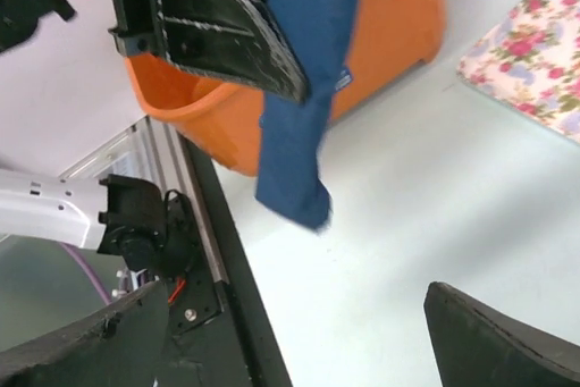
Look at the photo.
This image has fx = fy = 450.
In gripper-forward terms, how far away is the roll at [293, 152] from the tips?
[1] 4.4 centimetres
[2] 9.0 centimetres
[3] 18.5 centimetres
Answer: 2
